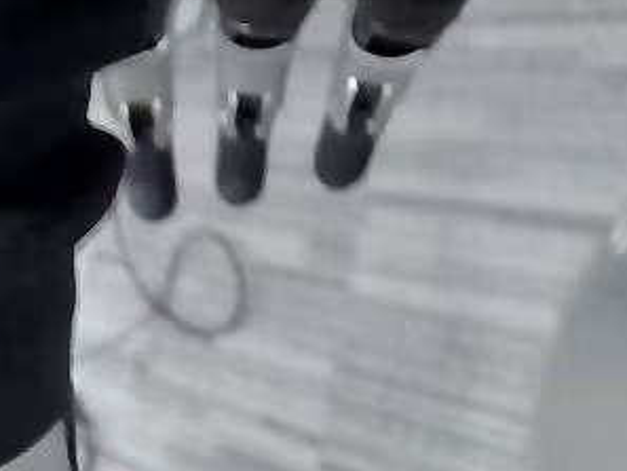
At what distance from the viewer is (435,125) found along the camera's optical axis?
67.0cm

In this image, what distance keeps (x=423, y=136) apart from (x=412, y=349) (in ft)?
0.72

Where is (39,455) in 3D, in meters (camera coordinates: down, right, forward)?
(0.022, -0.028, 0.060)

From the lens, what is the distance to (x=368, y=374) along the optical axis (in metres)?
0.69

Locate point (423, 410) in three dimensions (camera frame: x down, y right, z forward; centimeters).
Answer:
(18.4, 11.4, 66.2)

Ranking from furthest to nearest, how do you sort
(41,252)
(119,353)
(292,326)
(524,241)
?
1. (119,353)
2. (292,326)
3. (524,241)
4. (41,252)

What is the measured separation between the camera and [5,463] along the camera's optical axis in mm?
57

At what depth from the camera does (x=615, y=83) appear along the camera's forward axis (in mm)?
590

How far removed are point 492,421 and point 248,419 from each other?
0.30 meters

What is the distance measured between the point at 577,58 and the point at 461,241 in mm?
187

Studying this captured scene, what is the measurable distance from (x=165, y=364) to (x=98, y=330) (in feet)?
0.48

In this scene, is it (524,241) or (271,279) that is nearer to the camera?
(524,241)

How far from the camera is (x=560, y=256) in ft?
1.97

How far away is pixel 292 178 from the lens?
2.489ft

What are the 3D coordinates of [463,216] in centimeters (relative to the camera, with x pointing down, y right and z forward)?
(-1.7, 14.6, 65.1)

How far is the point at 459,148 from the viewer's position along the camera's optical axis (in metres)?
0.66

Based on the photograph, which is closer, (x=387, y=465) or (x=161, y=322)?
(x=387, y=465)

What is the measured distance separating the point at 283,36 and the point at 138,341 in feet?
2.75

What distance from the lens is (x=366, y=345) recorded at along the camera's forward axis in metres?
0.70

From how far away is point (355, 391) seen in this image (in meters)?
0.70

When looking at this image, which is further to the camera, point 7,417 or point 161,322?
point 161,322

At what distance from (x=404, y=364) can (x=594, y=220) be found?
226mm

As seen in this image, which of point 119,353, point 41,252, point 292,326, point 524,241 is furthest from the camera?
point 119,353
